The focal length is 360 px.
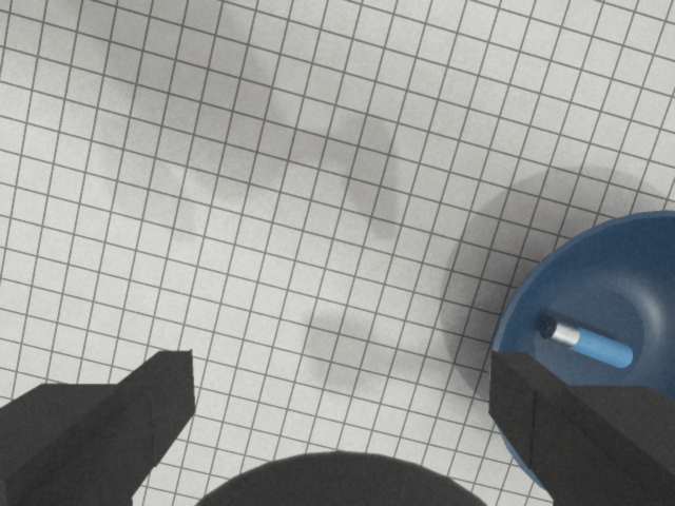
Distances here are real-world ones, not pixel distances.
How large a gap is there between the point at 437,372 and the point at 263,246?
5.31 inches

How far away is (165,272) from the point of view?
22.1 centimetres

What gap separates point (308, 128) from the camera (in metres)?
0.212

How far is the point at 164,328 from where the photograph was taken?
225mm

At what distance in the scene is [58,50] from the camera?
0.205m

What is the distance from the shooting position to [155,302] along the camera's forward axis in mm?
223

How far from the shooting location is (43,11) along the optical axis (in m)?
0.203

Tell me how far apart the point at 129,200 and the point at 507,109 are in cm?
22.9

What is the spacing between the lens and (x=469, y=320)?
22.6cm

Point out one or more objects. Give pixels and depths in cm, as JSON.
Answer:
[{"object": "bowl", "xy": [604, 302], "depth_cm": 22.2}, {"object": "battery", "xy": [585, 342], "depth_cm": 21.0}]

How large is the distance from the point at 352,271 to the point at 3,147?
21.6 centimetres

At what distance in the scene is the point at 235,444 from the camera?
23.4 centimetres

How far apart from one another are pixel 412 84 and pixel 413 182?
5.6cm

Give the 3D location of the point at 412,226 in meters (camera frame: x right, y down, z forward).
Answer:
(0.046, -0.016, 0.219)

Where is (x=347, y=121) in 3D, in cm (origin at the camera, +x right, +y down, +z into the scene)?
(0.6, -7.7, 21.2)
